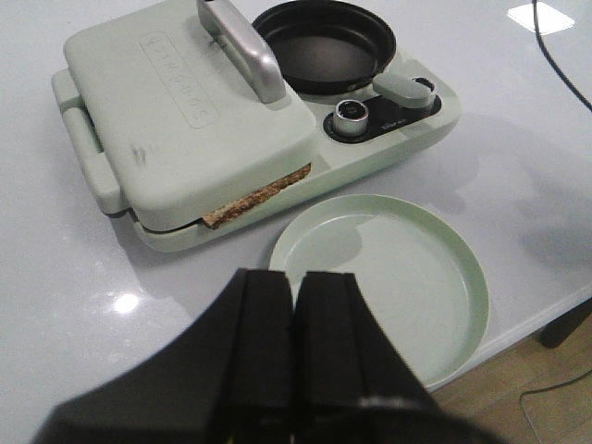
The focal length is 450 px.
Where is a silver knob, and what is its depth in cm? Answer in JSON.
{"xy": [350, 116], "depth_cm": 42.9}
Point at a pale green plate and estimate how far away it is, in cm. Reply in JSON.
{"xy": [420, 277], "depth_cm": 40.4}
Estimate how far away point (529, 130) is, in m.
0.535
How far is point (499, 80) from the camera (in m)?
0.594
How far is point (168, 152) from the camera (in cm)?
35.9
